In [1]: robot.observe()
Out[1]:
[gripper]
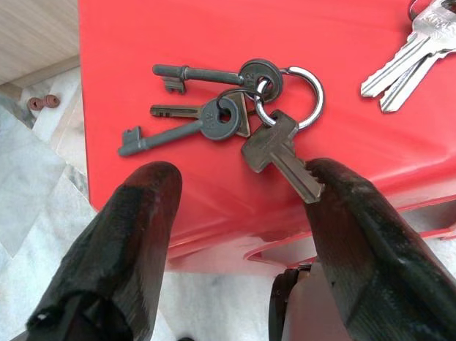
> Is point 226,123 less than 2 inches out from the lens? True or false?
False.
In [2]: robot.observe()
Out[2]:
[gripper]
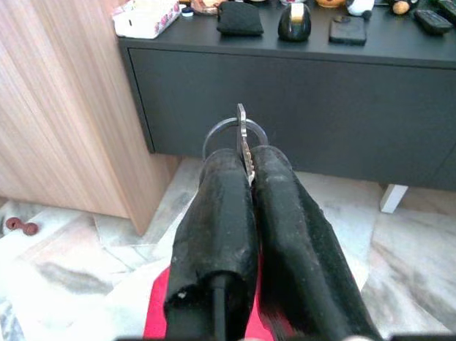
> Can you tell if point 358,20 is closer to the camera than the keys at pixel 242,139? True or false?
False.
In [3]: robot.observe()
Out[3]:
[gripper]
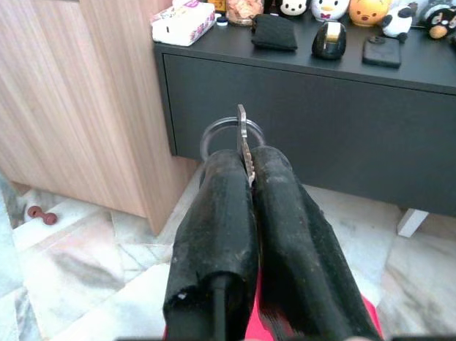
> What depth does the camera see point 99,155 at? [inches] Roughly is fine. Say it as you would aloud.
Twenty-nine inches.
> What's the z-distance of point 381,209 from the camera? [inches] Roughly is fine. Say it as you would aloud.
Forty-one inches.
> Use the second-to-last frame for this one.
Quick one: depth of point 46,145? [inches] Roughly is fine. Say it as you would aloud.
Twenty-eight inches.
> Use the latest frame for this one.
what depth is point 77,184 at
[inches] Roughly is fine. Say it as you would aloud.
Thirty-five inches.
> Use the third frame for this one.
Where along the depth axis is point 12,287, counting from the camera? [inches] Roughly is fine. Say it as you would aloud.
Thirty-three inches.
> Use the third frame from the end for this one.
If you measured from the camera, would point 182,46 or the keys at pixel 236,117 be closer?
The keys at pixel 236,117.
